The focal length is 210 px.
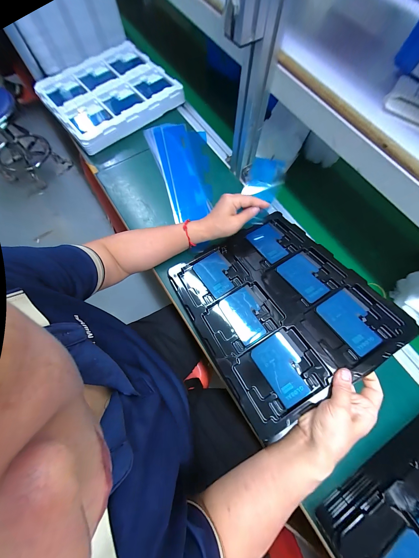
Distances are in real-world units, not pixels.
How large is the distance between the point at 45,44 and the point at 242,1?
29.15 inches

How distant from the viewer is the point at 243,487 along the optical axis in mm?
287

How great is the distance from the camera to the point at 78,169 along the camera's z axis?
4.706 feet

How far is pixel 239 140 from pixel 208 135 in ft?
0.593

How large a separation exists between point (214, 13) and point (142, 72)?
321 mm

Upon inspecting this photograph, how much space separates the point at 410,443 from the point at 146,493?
41.0 cm

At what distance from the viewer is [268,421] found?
0.946ft

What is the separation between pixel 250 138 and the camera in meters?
0.432

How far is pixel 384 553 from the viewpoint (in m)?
0.279

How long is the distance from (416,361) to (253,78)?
1.950 ft

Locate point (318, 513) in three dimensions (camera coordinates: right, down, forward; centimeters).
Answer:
(17.2, 37.0, 32.5)

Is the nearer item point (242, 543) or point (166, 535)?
point (166, 535)

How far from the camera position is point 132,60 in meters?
0.624

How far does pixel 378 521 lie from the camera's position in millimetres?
287

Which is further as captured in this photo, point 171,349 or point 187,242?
point 171,349

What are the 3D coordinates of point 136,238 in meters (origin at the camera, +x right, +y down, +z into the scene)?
(-0.144, -0.080, 0.407)

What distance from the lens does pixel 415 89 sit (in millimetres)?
274

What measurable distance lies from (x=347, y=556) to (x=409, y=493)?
4.82 inches

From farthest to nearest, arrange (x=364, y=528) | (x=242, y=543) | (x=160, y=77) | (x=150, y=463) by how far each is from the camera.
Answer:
(x=160, y=77)
(x=364, y=528)
(x=242, y=543)
(x=150, y=463)

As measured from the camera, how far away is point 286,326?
0.333 m

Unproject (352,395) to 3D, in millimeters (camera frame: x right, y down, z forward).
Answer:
(197, 160, 284)

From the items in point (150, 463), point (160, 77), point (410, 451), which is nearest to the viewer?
point (150, 463)

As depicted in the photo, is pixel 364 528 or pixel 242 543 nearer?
pixel 242 543
